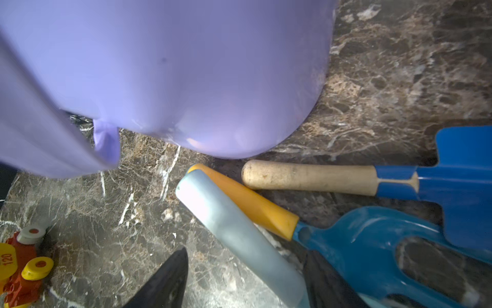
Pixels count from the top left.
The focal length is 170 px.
- From the camera's perspective, should a hand pushing the rake sideways toward the gripper start on its left or right side?
- right
- Turning the photo upside down by spinning it 180 degrees, on which side would the rake appear, right or left?
- left
- A stop to keep the blue spade from being dragged toward the gripper should go on which side of the blue spade, left or right, in the camera's view?
- left
